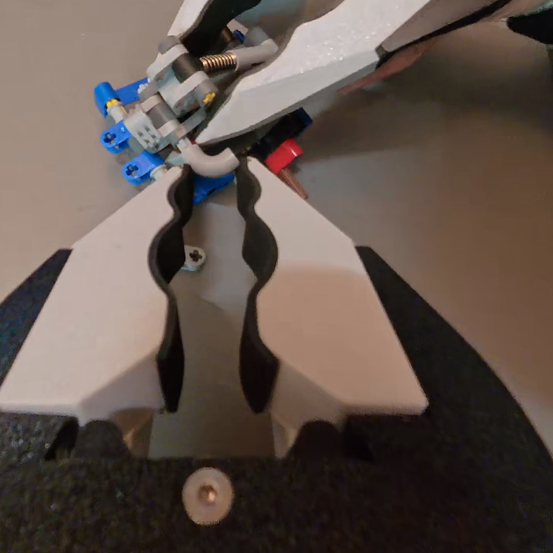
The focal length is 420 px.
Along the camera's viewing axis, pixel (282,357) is 75 mm out.
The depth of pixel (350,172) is 200 mm.
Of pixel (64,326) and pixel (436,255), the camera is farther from pixel (436,255).
